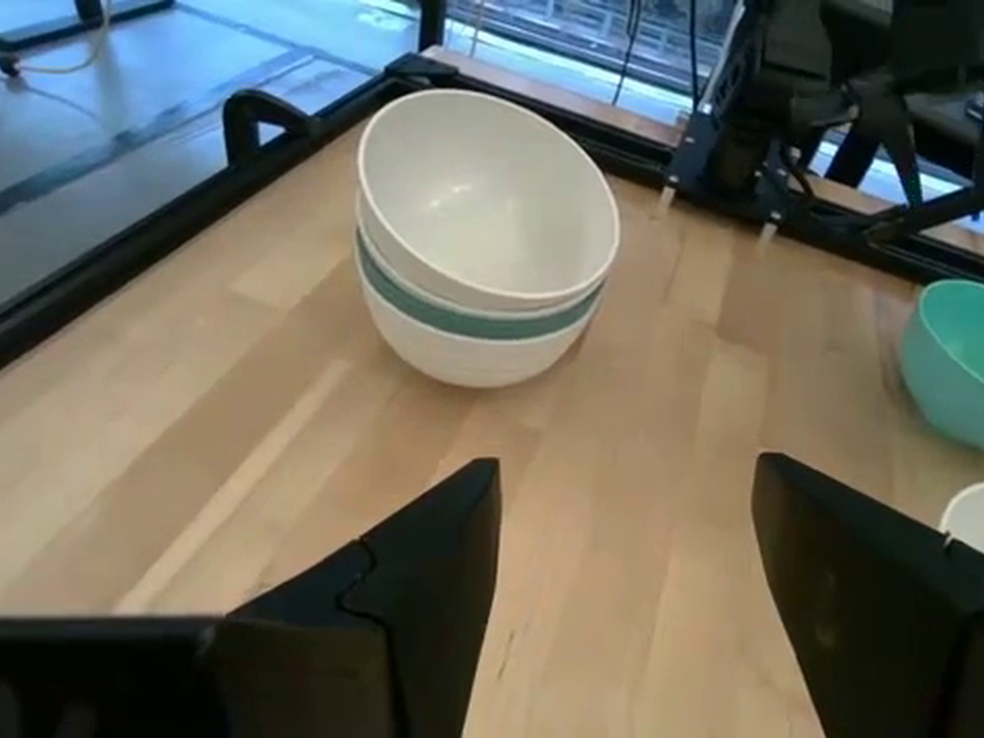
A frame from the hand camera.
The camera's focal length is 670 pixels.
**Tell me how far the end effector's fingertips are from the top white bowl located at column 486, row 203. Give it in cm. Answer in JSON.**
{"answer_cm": 34.3}

